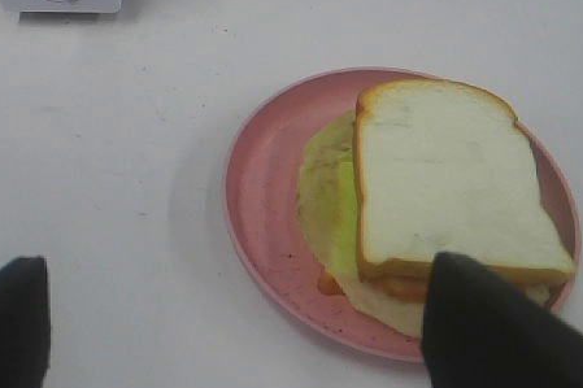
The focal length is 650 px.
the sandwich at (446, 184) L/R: right
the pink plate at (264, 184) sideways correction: right: 0.024m
